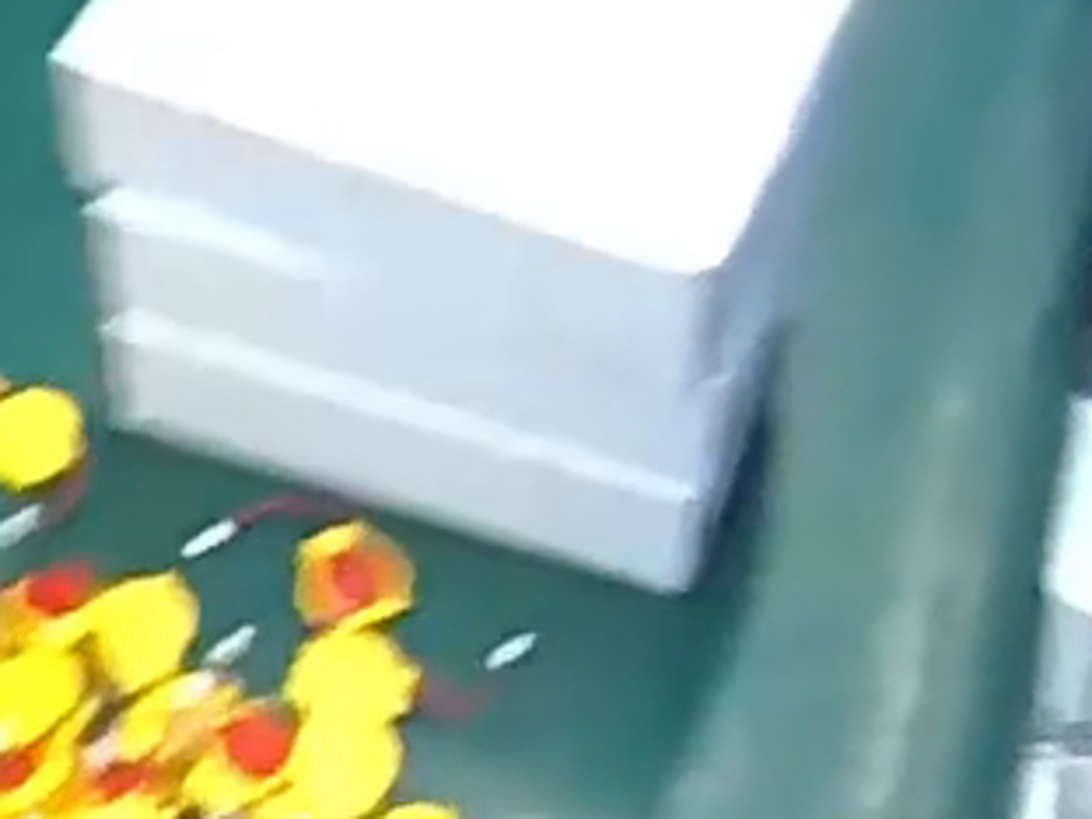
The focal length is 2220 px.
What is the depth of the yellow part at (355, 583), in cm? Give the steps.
Edges: (294, 577), (417, 578)
Real size ~ 2.7 cm
Size in the image = sqrt((417 - 294)**2 + (578 - 577)**2) = 123 px
Distance from the camera = focal length * real size / size in the image = 2220 * 2.7 / 123 = 48.7 cm
